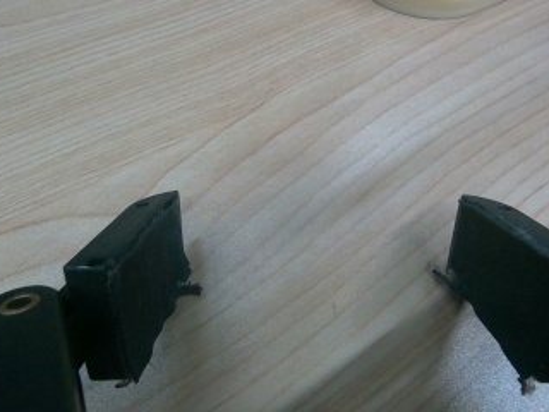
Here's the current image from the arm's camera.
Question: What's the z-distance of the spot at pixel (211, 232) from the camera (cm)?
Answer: roughly 13.3 centimetres

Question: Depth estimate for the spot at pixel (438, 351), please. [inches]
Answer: roughly 4.6 inches

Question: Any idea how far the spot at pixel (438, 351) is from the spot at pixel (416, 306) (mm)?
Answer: roughly 15 millimetres

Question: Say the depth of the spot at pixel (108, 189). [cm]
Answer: roughly 14.1 centimetres

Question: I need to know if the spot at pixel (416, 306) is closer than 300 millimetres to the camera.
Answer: yes

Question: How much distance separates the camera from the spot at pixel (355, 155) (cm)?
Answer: roughly 14.6 centimetres

